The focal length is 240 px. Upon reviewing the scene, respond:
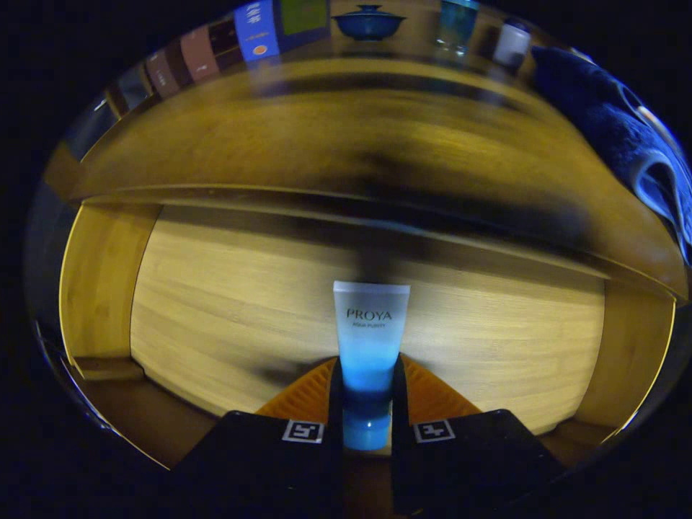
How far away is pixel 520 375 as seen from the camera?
0.369ft

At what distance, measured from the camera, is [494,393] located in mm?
115

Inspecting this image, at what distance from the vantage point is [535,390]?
109 mm

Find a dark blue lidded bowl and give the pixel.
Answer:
[370,21]

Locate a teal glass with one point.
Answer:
[458, 25]

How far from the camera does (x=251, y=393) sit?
0.14m

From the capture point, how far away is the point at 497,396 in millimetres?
114

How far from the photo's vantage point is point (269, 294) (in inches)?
5.17

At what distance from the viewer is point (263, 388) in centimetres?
13.3

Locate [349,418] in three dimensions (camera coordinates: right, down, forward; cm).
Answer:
(-0.1, 10.8, 11.0)

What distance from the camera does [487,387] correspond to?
0.380 feet

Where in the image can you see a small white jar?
[512,42]
